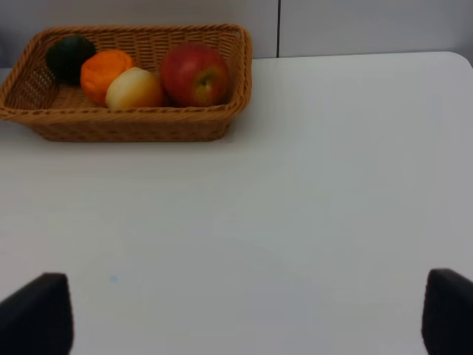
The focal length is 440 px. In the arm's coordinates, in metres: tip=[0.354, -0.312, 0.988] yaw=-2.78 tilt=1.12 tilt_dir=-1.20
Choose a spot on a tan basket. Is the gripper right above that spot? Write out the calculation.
Tan basket: pixel (126, 123)
Where the gripper would land: below the image
Error right in the image ≈ -0.134 m
Error up in the image ≈ 0.335 m
Image right, in the arm's axes = (cos(yaw), sin(yaw)) = (cos(-2.78), sin(-2.78)) = (-0.935, -0.354)
Image up, in the arm's axes = (-sin(yaw), cos(yaw)) = (0.354, -0.935)
Move = error right × image right + error up × image up = -0.134 × (-0.935, -0.354) + 0.335 × (0.354, -0.935) = (0.244, -0.266) m
Goal = tip + move = (0.354, -0.312) + (0.244, -0.266) = (0.598, -0.578) m
Length of the move = √(0.244² + (-0.266)²) = 0.361 m
Lined up (within 0.02 m)? 0.361 ≥ 0.02, so no
